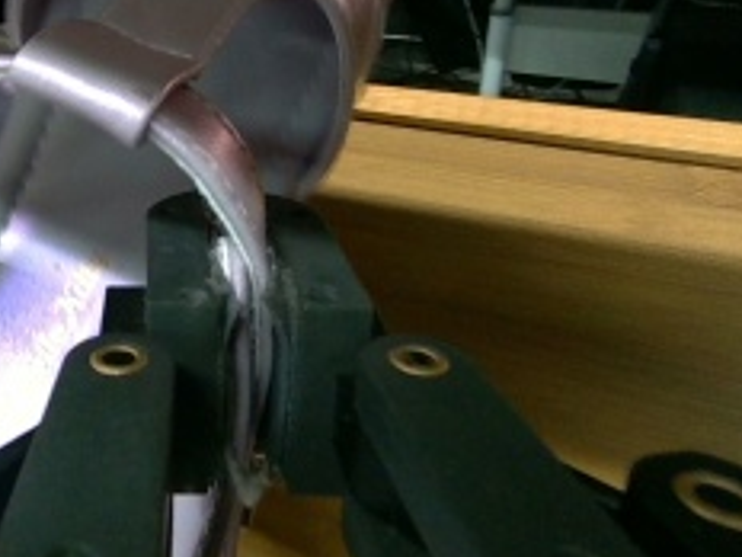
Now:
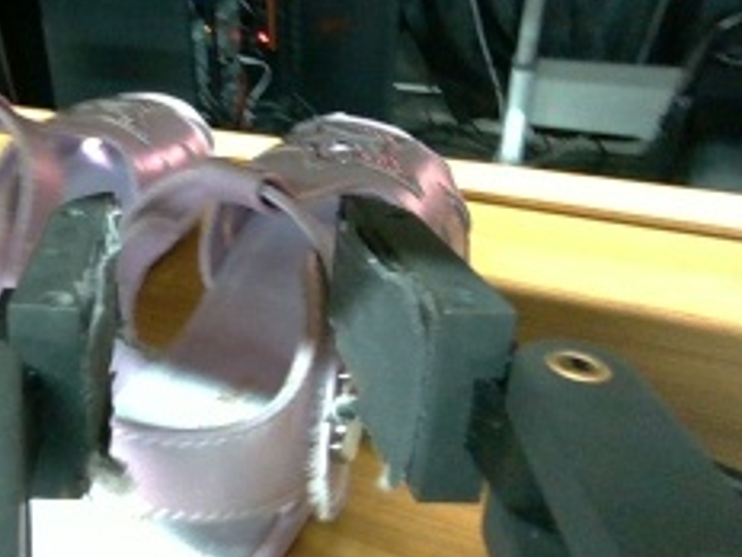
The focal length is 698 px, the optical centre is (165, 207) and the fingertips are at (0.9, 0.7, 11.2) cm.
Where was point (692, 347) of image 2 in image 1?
[574, 259]
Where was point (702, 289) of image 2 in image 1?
[593, 205]
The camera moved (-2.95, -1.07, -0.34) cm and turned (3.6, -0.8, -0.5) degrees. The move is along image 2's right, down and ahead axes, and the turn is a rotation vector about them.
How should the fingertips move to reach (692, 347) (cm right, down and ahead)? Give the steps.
In image 1: (574, 259)
Lens distortion: small
With the camera's turn undone = (574, 259) rotated by (-3.6, 0.8, 0.5) degrees = (589, 308)
Shift in x = 589 - 692 = -103 px
Pixels from centre = 589 - 165 = 424 px
Depth = (focal length * move right - pixels from centre * move ahead) / shift = (698 * (-2.95) - 424 * (-0.34)) / (-103) = (-2059.1 - (-144.16)) / (-103) = -1914.94 / (-103) = 18.6 cm
Right of the camera: about 14.2 cm
Down from the camera: about 3.8 cm
From the fingertips = (right, down, depth) - fingertips = (14.2, 3.8, 18.6) - (0.9, 0.7, 11.2) = (13.3, 3.1, 7.4) cm
Between the fingers? no
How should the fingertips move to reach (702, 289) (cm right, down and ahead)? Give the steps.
In image 1: (593, 205)
Lens distortion: small
With the camera's turn undone = (593, 205) rotated by (-3.6, 0.8, 0.5) degrees = (607, 253)
Shift in x = 607 - 702 = -95 px
Pixels from centre = 607 - 165 = 442 px
Depth = (focal length * move right - pixels from centre * move ahead) / shift = (698 * (-2.95) - 442 * (-0.34)) / (-95) = (-2059.1 - (-150.28)) / (-95) = -1908.82 / (-95) = 20.1 cm
Right of the camera = (x - centre x) * depth / focal length = (702 - 165) * 20.1 / 698 = 15.5 cm
Down from the camera = (y - centre y) * depth / focal length = (289 - 207) * 20.1 / 698 = 2.4 cm
From the fingertips = (right, down, depth) - fingertips = (15.5, 2.4, 20.1) - (0.9, 0.7, 11.2) = (14.6, 1.7, 8.9) cm
Between the fingers? no
